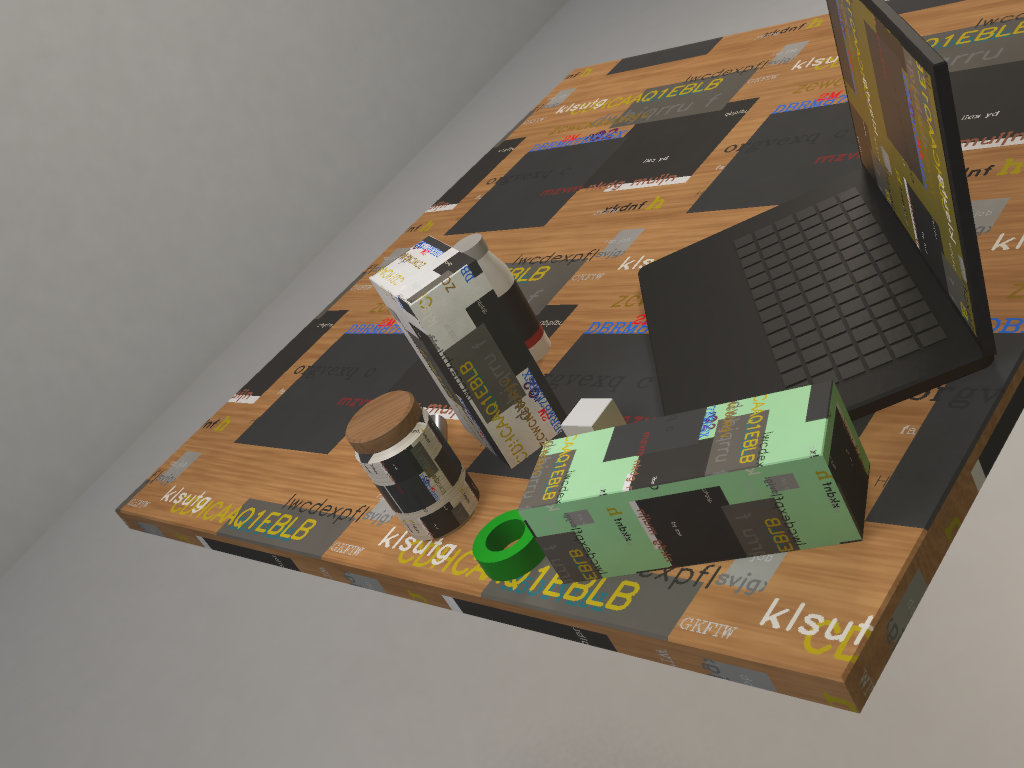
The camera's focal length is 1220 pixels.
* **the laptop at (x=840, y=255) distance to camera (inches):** 38.0
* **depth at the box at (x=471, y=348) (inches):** 36.4
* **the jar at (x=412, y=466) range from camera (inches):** 35.4
